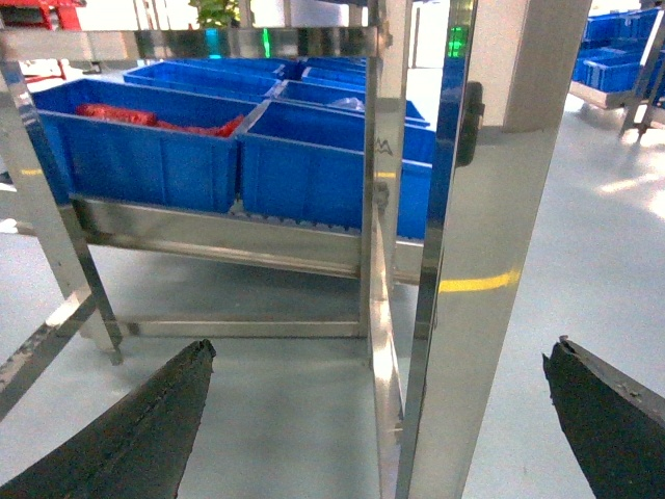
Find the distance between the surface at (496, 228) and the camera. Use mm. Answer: 175 mm.
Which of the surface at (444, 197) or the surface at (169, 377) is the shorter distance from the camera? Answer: The surface at (169, 377).
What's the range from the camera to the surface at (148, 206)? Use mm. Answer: 836 mm.
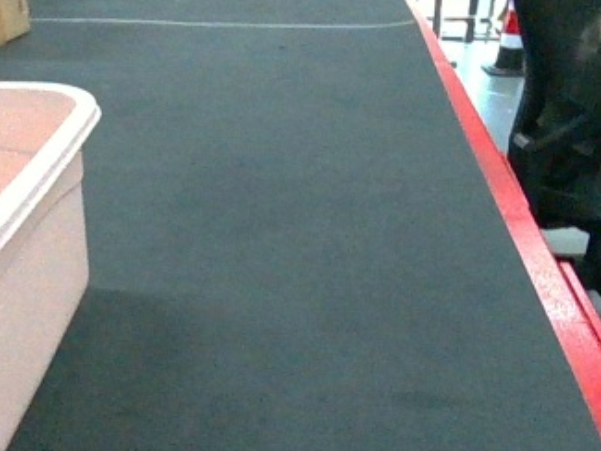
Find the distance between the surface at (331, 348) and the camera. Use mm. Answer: 511 mm.
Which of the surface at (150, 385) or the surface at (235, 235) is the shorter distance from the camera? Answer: The surface at (150, 385).
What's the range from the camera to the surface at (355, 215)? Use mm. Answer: 723 mm.
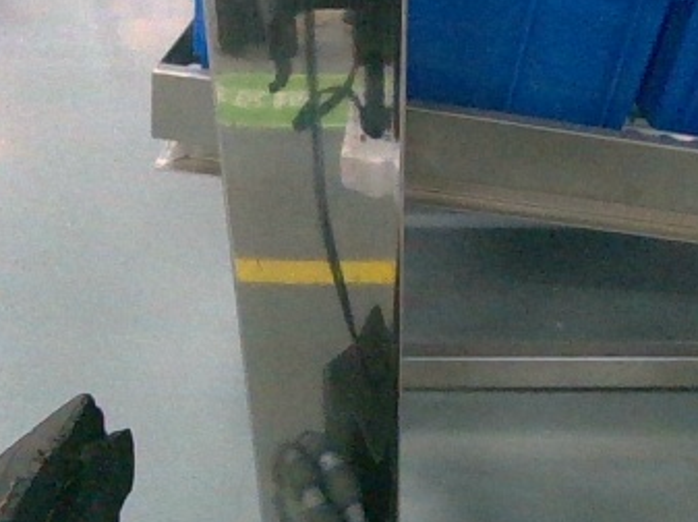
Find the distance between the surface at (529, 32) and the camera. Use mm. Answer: 805 mm.
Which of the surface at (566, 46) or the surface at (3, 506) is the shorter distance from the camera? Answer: The surface at (3, 506).
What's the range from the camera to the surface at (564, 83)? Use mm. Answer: 834 mm.
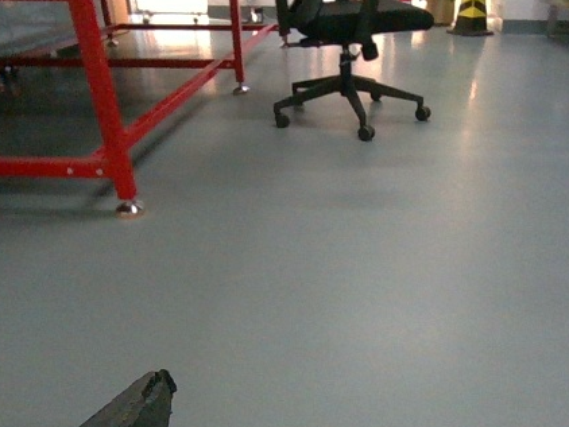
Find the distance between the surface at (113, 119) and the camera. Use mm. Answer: 1433 mm.
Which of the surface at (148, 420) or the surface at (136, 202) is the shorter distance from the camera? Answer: The surface at (148, 420).
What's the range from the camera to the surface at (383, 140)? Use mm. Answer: 2039 mm.
